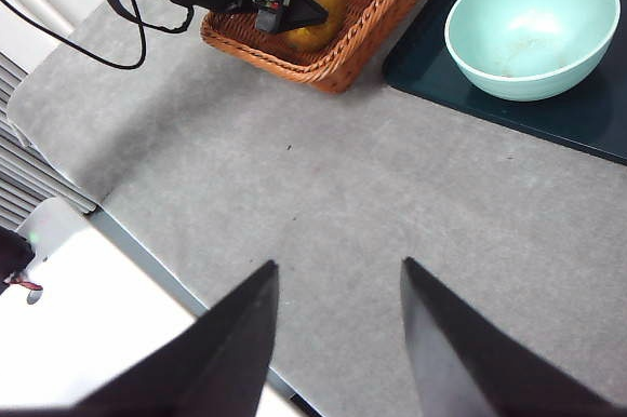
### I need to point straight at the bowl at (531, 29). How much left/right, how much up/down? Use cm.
16.4 centimeters to the right / 2.4 centimeters up

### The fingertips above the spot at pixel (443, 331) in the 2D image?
yes

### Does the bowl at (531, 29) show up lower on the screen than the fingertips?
no

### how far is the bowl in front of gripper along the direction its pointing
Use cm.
32.2 centimeters

